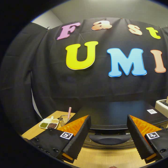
Query: From the camera, how far is the small white sticker at (151,111)?
Result: 165 millimetres.
Query: What's the depth to the black toaster oven at (120,114)?
Result: 215 millimetres.
Query: camera to the surface at (148,105) distance pls
Result: 218 millimetres.
Query: Compute the norm of the vector from the small white sticker at (151,111) to the black toaster oven at (120,114).
Result: 122 millimetres.
Query: So how far away from us is the surface at (60,89) in this picture?
Result: 674 millimetres.
